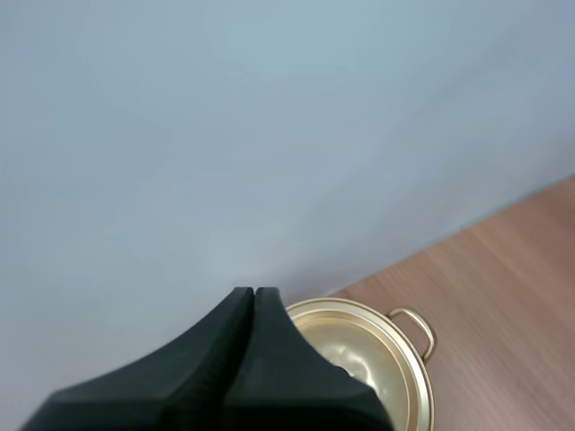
Operator: Depth estimate for point (98, 250), please.
[A] 14.7 centimetres [B] 20.6 centimetres
Robot: [B] 20.6 centimetres
Operator: So is point (73, 273) further from the camera than 40 centimetres, would you say?
[A] No [B] Yes
Robot: [A] No
Operator: What is the direct line distance between point (456, 252) and point (98, 250)?
[A] 43.2 centimetres [B] 11.9 centimetres [C] 22.7 centimetres [D] 6.2 centimetres
Robot: [A] 43.2 centimetres
Operator: Quick one: depth of point (52, 215)?
[A] 9.3 centimetres [B] 17.3 centimetres
Robot: [B] 17.3 centimetres
Operator: What's the depth to point (190, 16)?
[A] 13.2 centimetres [B] 27.6 centimetres
Robot: [A] 13.2 centimetres
Operator: When you look at this picture and think about how far things are from the camera, which would you say is nearer, point (317, 139) or point (456, 252)?
[A] point (456, 252) [B] point (317, 139)
Robot: [B] point (317, 139)
Operator: i need the depth for point (161, 242)
[A] 44.7 centimetres [B] 22.7 centimetres [C] 173.5 centimetres [D] 88.1 centimetres
Robot: [B] 22.7 centimetres
